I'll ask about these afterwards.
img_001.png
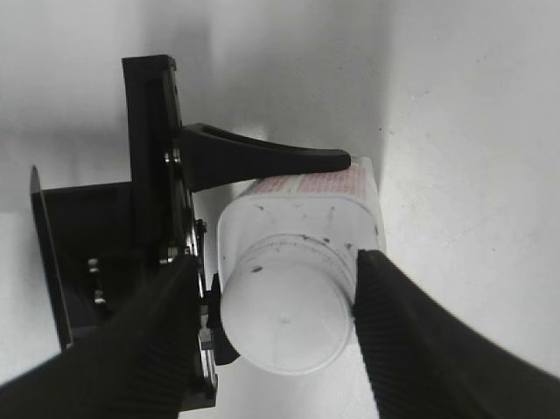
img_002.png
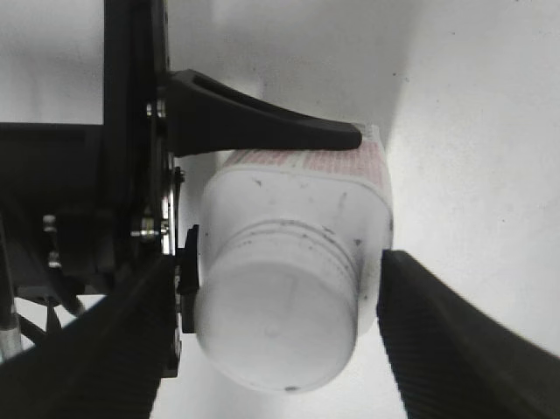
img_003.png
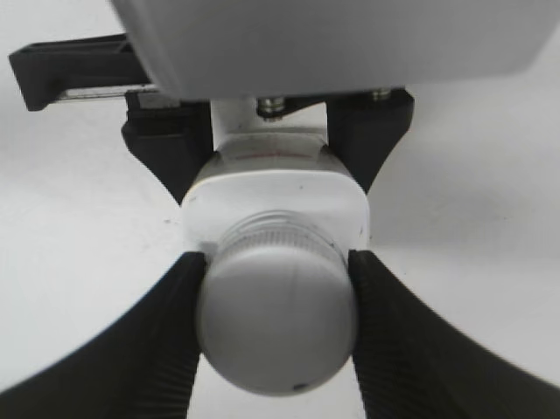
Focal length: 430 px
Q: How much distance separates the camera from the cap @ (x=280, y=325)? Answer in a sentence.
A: From the viewpoint of this photo, the cap @ (x=280, y=325) is 0.094 m away.
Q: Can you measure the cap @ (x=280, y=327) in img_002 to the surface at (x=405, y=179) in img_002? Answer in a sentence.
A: The estimated distance from the surface at (x=405, y=179) in img_002 to the cap @ (x=280, y=327) in img_002 is 0.137 m.
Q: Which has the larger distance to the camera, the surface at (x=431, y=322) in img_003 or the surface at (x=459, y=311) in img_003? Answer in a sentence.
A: Measured from the camera, the farther of the surface at (x=431, y=322) in img_003 and the surface at (x=459, y=311) in img_003 is the surface at (x=459, y=311) in img_003.
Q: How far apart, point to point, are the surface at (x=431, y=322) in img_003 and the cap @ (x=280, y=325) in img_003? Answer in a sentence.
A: The surface at (x=431, y=322) in img_003 and the cap @ (x=280, y=325) in img_003 are 0.032 m apart.
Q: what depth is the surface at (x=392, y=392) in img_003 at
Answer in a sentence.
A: Measured from the camera, the surface at (x=392, y=392) in img_003 is 0.082 m away.
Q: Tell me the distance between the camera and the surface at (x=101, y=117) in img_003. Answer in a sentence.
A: The depth of the surface at (x=101, y=117) in img_003 is 0.220 m.
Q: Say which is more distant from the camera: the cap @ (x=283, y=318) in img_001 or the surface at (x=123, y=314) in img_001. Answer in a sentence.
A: Between the surface at (x=123, y=314) in img_001 and the cap @ (x=283, y=318) in img_001, the one that lies farther from the camera is the cap @ (x=283, y=318) in img_001.
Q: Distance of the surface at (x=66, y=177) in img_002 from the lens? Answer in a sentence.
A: The distance from the camera to the surface at (x=66, y=177) in img_002 is 0.132 m.
